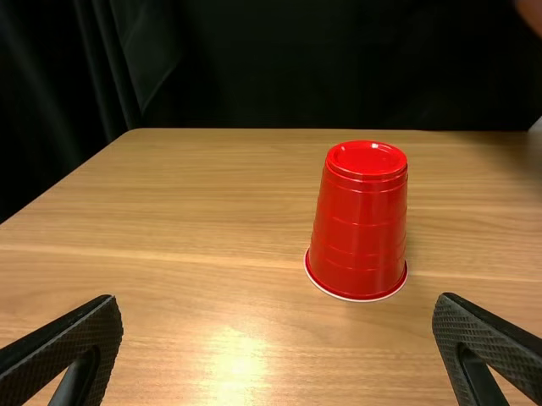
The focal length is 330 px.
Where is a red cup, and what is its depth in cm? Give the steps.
Location: (354, 258)
Opposite edges: (356, 141), (356, 300)
Apparent size = 300 - 141 = 159 px
Actual size ≈ 13.3 cm
Depth = focal length · actual size / apparent size = 330 · 13.3 / 159 = 27.6 cm
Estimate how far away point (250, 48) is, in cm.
59.9
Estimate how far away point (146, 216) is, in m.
0.402
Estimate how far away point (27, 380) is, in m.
0.056
